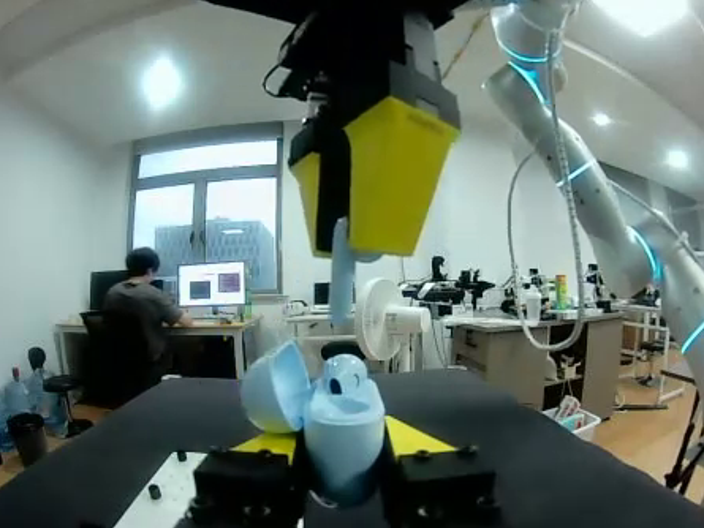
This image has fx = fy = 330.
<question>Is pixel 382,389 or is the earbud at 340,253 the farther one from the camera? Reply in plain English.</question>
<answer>Seen from the camera, of pixel 382,389 and the earbud at 340,253 the further one is pixel 382,389.</answer>
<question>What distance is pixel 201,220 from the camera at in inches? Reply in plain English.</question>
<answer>The z-distance from the camera to pixel 201,220 is 114.4 inches.</answer>
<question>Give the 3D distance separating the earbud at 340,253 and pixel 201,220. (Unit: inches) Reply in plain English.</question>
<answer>Pixel 201,220 lies at a distance from the earbud at 340,253 of about 125.1 inches.</answer>
